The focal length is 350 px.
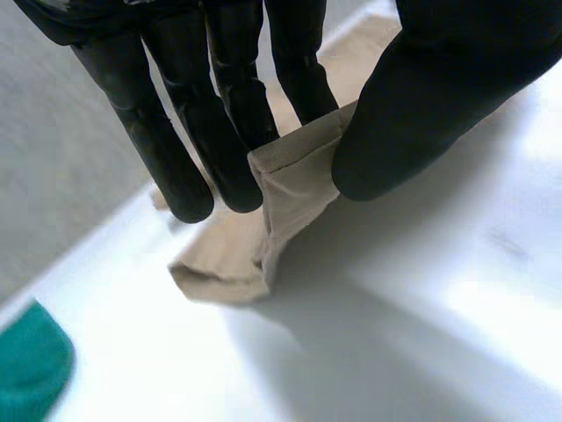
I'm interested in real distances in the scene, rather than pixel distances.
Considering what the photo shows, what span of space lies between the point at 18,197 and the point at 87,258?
0.209 meters

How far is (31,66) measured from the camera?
0.587 m

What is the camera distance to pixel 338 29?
84.9 centimetres

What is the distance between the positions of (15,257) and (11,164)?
171 mm

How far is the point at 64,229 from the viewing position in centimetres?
66.5

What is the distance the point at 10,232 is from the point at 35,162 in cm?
13.7

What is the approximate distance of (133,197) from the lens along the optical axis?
2.334ft

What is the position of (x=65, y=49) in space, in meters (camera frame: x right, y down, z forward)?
(-0.384, -0.291, 0.605)

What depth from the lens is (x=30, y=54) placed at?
582mm

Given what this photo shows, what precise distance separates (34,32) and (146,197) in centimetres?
32.8

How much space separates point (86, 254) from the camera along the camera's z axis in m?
0.567

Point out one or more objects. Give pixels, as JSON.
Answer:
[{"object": "tan cloth", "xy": [281, 180]}]

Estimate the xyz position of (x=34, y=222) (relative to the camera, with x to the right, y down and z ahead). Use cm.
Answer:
(-46.1, 1.7, 63.8)

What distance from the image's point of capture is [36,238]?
0.644m

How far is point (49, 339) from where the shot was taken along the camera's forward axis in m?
0.409
